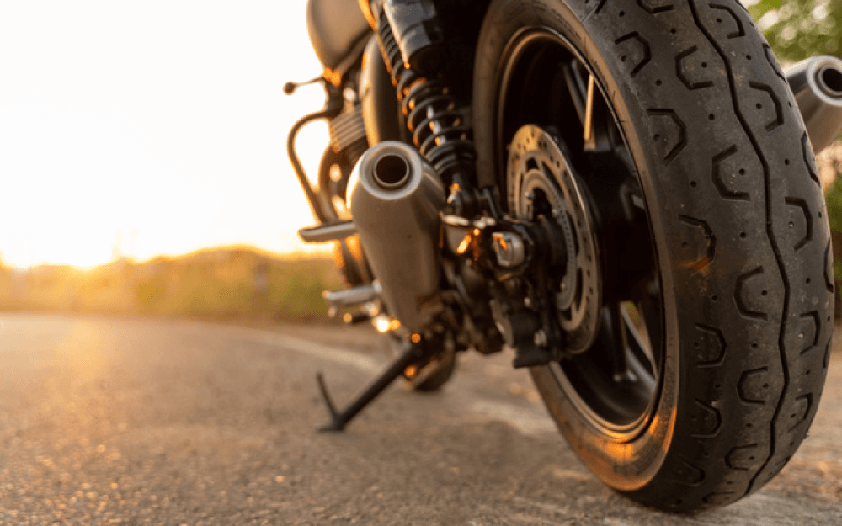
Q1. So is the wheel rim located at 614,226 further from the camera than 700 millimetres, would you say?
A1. yes

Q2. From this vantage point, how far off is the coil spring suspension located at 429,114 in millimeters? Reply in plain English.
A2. That's 980 millimetres.

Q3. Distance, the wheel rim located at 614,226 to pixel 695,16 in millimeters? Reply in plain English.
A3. It comes to 229 millimetres.

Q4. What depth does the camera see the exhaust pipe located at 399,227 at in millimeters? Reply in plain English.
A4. Maybe 918 millimetres.

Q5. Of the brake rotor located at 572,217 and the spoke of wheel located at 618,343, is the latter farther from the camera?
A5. yes

